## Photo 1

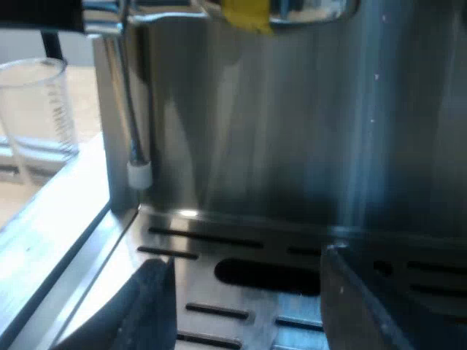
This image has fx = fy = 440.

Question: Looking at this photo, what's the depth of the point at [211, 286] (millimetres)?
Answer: 217 mm

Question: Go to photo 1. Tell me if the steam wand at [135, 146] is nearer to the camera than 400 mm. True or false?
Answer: true

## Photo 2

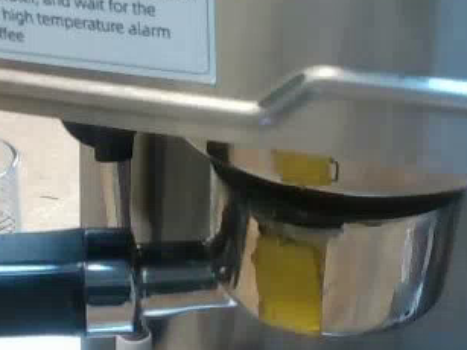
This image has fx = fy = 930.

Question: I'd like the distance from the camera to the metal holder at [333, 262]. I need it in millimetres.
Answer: 197 mm

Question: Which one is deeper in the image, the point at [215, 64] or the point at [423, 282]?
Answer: the point at [423, 282]

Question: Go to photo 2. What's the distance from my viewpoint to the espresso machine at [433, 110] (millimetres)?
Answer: 153 mm

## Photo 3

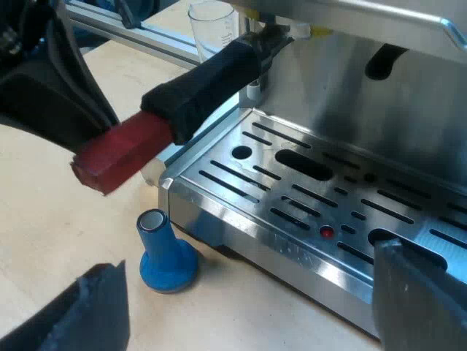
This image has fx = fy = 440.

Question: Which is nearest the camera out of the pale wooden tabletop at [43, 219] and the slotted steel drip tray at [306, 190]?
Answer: the slotted steel drip tray

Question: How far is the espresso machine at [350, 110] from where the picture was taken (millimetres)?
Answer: 376 mm

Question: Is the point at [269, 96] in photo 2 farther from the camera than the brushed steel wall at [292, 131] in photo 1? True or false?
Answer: false

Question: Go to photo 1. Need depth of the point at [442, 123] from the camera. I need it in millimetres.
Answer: 210 mm

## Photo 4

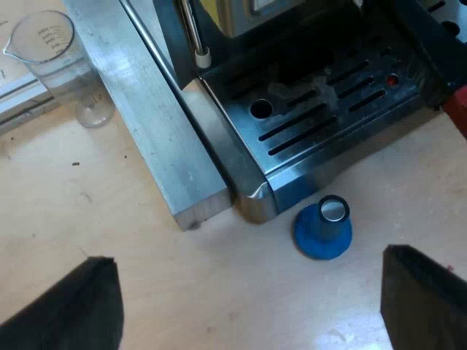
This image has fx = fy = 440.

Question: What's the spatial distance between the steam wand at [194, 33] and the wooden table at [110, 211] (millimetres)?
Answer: 182 mm

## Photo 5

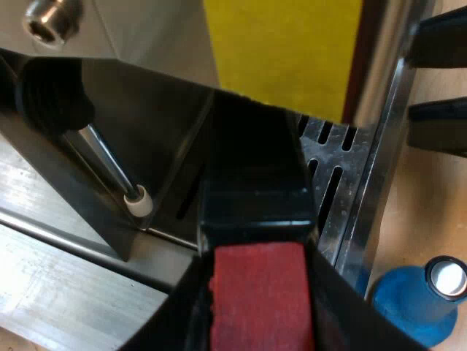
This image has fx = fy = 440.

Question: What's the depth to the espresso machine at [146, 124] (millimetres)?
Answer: 231 mm

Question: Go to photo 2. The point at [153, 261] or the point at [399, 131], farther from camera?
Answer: the point at [153, 261]

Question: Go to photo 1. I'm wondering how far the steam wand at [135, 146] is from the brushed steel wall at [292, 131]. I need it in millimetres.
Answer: 84 mm

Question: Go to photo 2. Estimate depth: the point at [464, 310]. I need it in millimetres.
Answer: 296 mm

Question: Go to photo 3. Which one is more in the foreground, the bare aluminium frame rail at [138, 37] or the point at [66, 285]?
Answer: the point at [66, 285]

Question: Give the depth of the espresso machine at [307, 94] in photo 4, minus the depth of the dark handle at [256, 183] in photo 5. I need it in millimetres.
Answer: 290 mm

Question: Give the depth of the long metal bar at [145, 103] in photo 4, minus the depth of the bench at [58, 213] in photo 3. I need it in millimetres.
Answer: -65 mm

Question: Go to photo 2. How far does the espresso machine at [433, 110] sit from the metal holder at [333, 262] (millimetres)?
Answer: 54 mm

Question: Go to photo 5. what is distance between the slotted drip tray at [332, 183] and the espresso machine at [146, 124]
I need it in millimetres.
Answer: 115 mm

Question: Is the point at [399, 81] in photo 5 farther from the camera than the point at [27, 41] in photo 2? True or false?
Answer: true

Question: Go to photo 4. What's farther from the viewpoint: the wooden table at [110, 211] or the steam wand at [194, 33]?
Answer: the wooden table

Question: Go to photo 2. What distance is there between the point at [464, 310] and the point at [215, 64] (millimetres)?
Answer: 169 mm

